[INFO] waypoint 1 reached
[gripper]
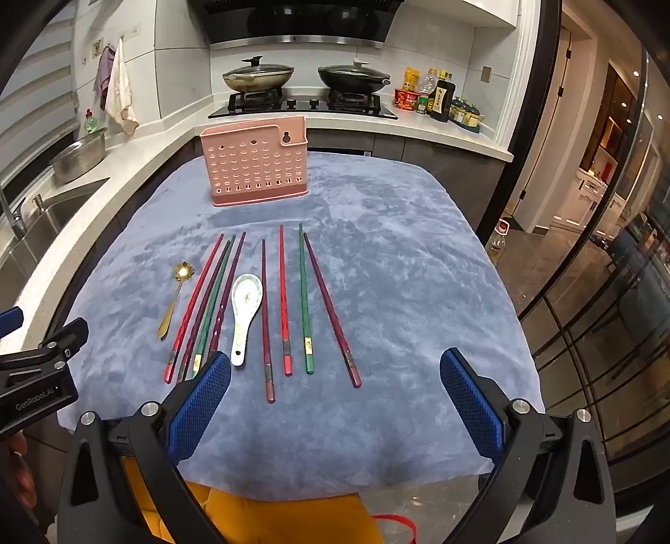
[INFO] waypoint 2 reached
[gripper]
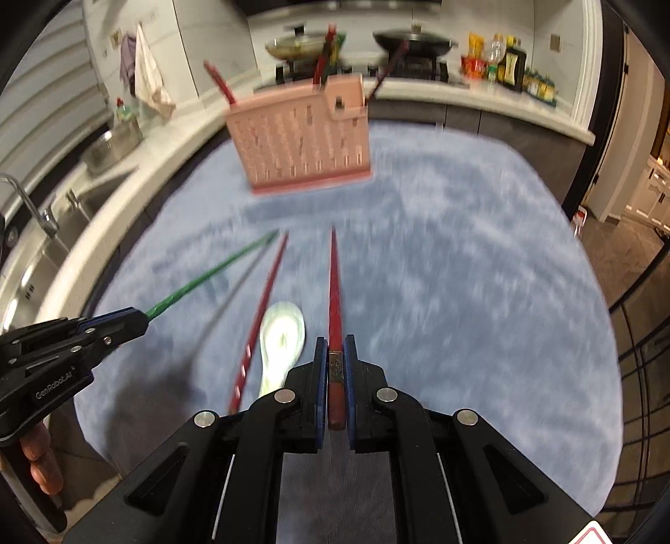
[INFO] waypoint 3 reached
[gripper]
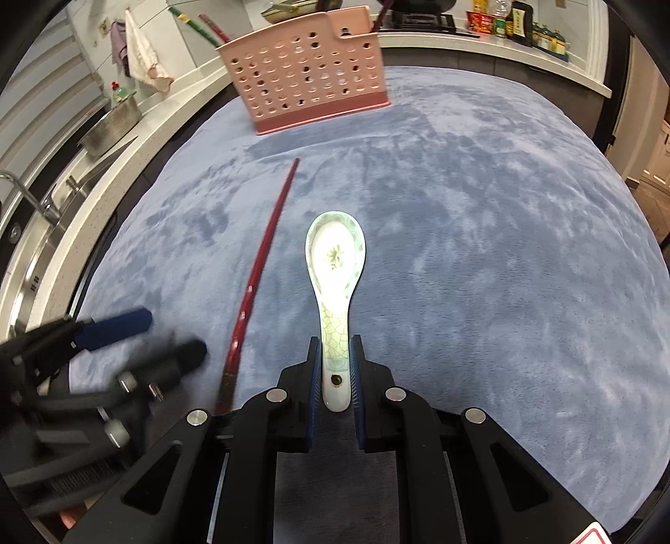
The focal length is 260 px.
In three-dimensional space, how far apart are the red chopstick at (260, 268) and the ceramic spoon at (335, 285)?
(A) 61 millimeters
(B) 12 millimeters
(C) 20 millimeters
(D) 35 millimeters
A
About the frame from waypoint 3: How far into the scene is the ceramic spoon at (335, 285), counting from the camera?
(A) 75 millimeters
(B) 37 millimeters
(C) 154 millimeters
C
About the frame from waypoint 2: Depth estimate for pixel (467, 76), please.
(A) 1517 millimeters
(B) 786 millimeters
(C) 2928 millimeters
B
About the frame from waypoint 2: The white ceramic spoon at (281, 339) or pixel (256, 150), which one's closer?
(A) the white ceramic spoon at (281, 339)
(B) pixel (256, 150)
A
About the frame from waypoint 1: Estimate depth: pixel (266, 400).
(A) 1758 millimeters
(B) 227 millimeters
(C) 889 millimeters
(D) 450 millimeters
B
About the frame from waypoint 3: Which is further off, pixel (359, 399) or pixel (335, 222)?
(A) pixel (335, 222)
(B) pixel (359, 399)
A
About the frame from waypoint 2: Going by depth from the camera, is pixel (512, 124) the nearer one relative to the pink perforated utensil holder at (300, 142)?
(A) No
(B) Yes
A
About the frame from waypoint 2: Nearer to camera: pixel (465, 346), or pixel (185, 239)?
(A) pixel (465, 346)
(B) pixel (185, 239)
A
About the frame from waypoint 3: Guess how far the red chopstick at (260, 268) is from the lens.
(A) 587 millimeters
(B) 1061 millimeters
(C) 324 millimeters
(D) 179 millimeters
D
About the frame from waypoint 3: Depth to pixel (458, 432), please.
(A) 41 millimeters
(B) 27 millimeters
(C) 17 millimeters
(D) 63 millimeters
D
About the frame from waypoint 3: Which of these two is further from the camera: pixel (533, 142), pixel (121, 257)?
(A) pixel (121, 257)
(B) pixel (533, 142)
A
